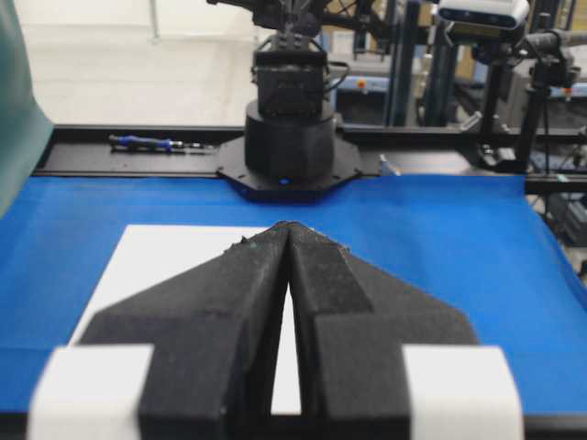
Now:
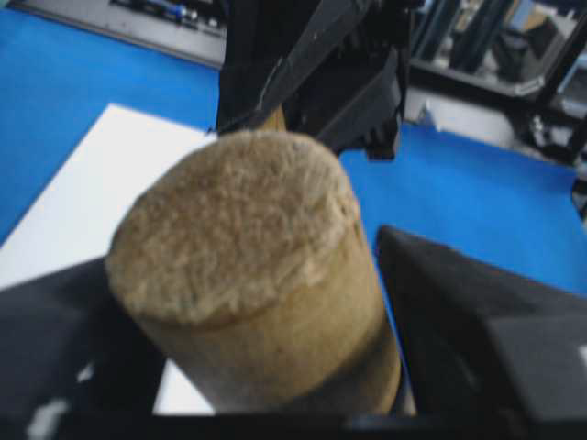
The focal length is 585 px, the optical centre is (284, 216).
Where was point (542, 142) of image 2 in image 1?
[493, 162]
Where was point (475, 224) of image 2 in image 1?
[445, 238]
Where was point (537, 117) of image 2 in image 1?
[486, 144]
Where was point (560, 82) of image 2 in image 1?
[494, 110]
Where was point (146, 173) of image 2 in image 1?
[167, 266]
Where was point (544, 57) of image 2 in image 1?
[509, 99]
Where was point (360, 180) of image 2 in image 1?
[342, 229]
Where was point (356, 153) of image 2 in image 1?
[334, 210]
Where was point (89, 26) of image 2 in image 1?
[98, 173]
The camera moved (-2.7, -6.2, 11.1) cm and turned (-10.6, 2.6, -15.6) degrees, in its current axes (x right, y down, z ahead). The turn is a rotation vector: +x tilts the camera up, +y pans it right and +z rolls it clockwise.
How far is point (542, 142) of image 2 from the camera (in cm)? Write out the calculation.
In image 1: (493, 162)
Lens distortion: small
Without the rotation = (493, 162) rotated by (10.6, -2.6, 15.6) degrees = (490, 109)
Parallax in x = 490 - 542 = -52 px
Pixels from centre = 490 - 284 = 206 px
Depth = (focal length * move right - pixels from centre * move ahead) / parallax = (585 * (-2.7) - 206 * 11.1) / (-52) = (-1579.5 - 2286.6) / (-52) = -3866.1 / (-52) = 74.3 cm
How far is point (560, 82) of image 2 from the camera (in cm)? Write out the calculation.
In image 1: (494, 110)
Lens distortion: small
Without the rotation = (494, 110) rotated by (10.6, -2.6, 15.6) degrees = (509, 57)
Parallax in x = 509 - 560 = -51 px
Pixels from centre = 509 - 284 = 225 px
Depth = (focal length * move right - pixels from centre * move ahead) / parallax = (585 * (-2.7) - 225 * 11.1) / (-51) = (-1579.5 - 2497.5) / (-51) = -4077 / (-51) = 79.9 cm
